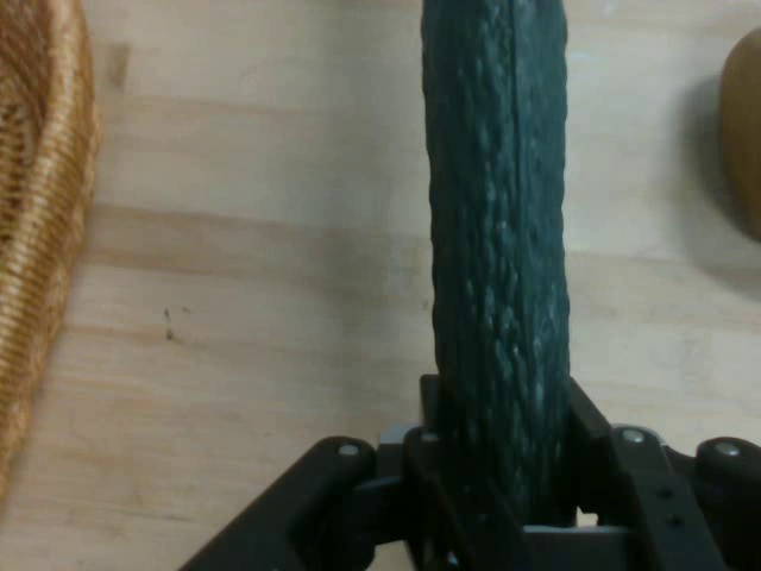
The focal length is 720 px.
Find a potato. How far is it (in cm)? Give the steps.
Pixel: (743, 131)
Opposite edges: (739, 41), (739, 217)
Size in pixels = 217 - 41 = 176 px
Physical size: about 6.1 cm
Distance = focal length * physical size / size in pixels = 720 * 6.1 / 176 = 25.0 cm
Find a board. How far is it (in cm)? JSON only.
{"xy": [263, 309], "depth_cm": 25.9}
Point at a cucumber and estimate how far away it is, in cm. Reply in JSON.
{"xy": [497, 262], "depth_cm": 14.2}
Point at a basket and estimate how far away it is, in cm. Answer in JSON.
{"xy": [37, 225], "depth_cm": 20.9}
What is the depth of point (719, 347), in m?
0.251
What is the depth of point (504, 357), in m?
0.142
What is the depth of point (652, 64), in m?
0.278
